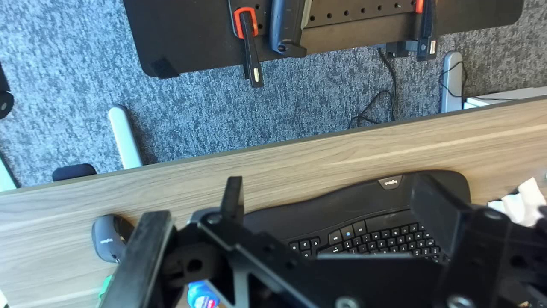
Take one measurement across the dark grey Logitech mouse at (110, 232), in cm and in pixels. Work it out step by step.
Actual size ≈ 7.8 cm
Opposite edges: (101, 258), (117, 215)
Size in the image = √((117 − 101)² + (258 − 215)²) = 46 px
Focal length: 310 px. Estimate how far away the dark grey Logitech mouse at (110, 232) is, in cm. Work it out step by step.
Depth = focal length × actual size ÷ size in the image = 310 × 7.8 ÷ 46 = 52.6 cm
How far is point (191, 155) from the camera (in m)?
1.292
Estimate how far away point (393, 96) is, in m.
1.320
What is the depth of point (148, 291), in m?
0.081
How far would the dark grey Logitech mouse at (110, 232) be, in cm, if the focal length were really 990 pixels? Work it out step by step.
Depth = focal length × actual size ÷ size in the image = 990 × 7.8 ÷ 46 = 167.9 cm
